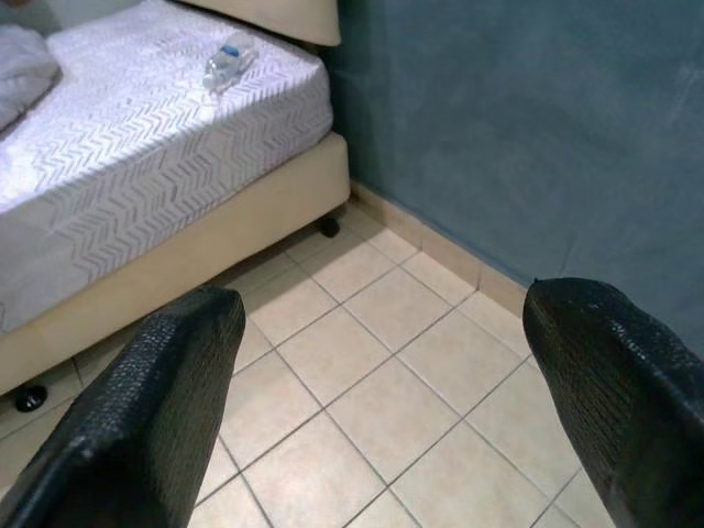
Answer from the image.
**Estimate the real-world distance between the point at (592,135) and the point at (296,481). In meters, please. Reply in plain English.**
The Euclidean distance from the point at (592,135) to the point at (296,481) measures 0.744 m.

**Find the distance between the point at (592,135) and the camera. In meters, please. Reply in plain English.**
Seen from the camera, the point at (592,135) lies at a depth of 0.652 m.

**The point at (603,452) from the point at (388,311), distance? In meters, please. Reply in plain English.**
The 3D distance between the point at (603,452) and the point at (388,311) comes to 0.949 m.

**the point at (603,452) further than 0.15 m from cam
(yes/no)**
No.

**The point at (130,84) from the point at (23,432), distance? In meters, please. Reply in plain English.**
The point at (130,84) and the point at (23,432) are 0.766 m apart.

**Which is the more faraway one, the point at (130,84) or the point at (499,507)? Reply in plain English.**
As for the point at (130,84) and the point at (499,507), the farther away is the point at (130,84).

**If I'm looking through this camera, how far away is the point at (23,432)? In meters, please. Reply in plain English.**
In this image, the depth of the point at (23,432) is roughly 0.898 m.

